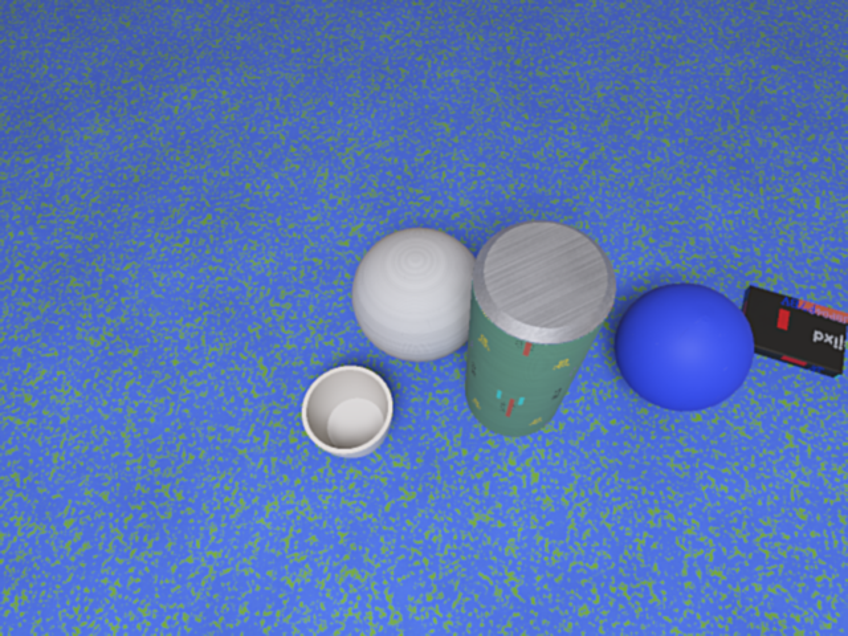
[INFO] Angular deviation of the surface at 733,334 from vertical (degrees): 64
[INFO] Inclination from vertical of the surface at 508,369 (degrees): 0
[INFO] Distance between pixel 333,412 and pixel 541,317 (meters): 0.164
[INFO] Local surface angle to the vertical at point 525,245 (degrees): 90
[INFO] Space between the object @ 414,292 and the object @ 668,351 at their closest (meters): 0.071
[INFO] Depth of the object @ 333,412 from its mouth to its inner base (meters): 0.031
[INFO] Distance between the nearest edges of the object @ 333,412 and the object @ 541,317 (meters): 0.040
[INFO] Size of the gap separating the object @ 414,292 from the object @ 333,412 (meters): 0.013
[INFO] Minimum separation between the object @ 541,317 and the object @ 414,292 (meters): 0.005
